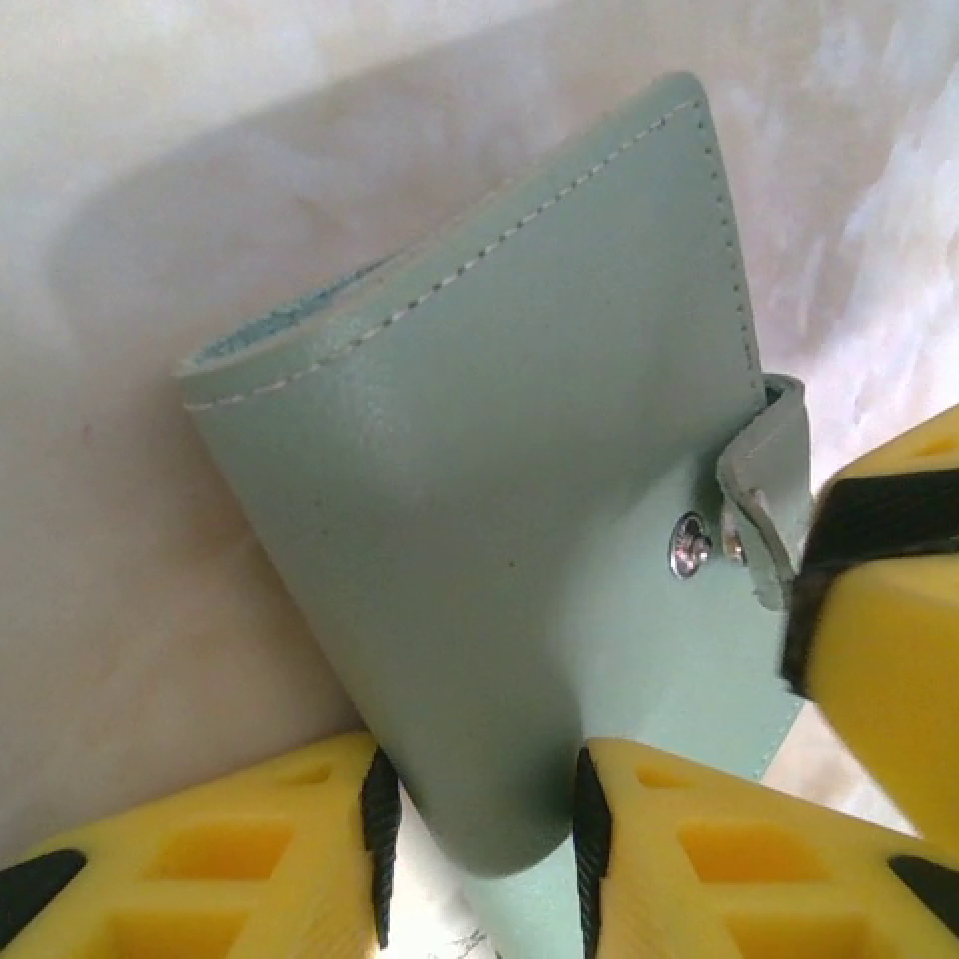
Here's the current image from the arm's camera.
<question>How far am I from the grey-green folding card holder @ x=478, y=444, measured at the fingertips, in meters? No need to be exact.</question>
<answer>Roughly 0.04 metres</answer>
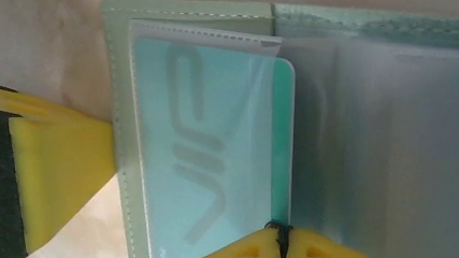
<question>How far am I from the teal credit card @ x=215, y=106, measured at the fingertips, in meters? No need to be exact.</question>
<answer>Roughly 0.04 metres</answer>
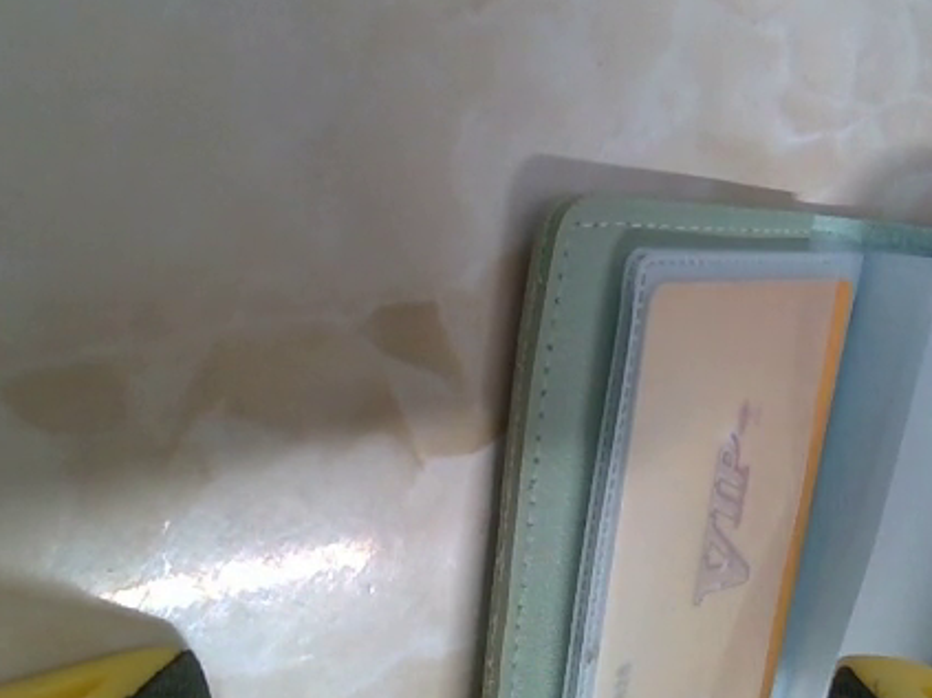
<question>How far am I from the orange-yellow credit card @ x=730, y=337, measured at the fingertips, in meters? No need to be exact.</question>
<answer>Roughly 0.06 metres</answer>
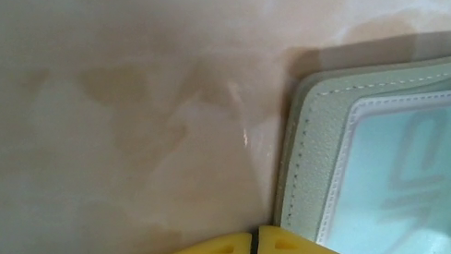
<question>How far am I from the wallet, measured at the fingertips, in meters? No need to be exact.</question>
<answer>Roughly 0.04 metres</answer>
